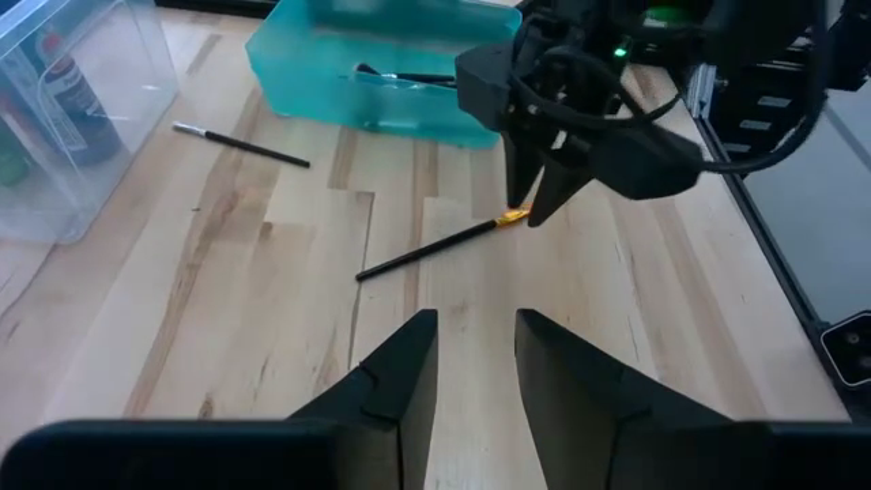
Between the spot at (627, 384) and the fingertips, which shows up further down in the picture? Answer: The spot at (627, 384).
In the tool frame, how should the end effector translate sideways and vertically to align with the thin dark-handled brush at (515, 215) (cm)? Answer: Right by 5.7 centimeters, then down by 5.1 centimeters.
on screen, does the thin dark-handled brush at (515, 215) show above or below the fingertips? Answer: Above.
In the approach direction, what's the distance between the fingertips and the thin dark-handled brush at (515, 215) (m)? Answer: 0.285 meters.
